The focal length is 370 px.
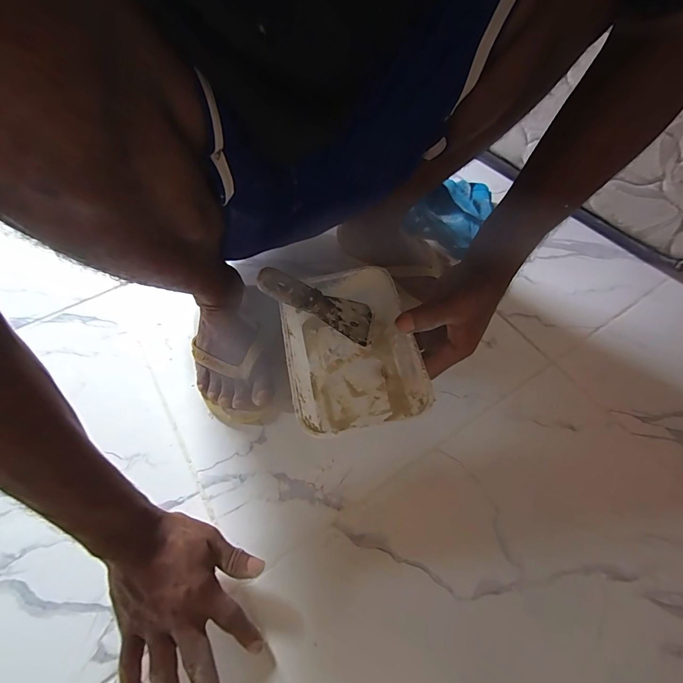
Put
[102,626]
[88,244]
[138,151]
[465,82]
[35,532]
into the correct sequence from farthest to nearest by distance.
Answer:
1. [35,532]
2. [102,626]
3. [465,82]
4. [88,244]
5. [138,151]

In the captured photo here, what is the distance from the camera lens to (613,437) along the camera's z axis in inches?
18.52

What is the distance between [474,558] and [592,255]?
534 millimetres

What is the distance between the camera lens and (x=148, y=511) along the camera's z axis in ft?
1.110

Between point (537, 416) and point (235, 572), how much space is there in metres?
0.407

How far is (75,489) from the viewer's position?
307mm

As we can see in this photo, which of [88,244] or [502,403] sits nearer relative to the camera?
[88,244]

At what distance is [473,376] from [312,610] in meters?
0.348

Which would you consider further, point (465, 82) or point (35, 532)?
point (35, 532)

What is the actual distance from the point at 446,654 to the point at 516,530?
14.6cm

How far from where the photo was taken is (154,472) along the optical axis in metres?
0.451

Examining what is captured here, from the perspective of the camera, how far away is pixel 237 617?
34.0 centimetres

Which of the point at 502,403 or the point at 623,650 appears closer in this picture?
the point at 623,650

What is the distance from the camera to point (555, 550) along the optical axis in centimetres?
40.8

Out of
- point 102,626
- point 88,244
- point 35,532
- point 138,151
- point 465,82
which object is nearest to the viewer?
point 138,151

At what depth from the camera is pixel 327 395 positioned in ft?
1.207

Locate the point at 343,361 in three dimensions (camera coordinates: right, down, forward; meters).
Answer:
(0.002, 0.021, 0.384)

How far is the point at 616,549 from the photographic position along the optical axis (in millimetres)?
407

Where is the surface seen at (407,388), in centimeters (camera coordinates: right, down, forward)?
(6.4, 4.6, 35.3)

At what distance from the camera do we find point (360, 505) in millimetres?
430

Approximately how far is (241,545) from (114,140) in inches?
15.82

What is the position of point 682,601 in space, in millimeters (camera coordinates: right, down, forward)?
(352, 269, 378)

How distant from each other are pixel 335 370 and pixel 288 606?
0.816 ft
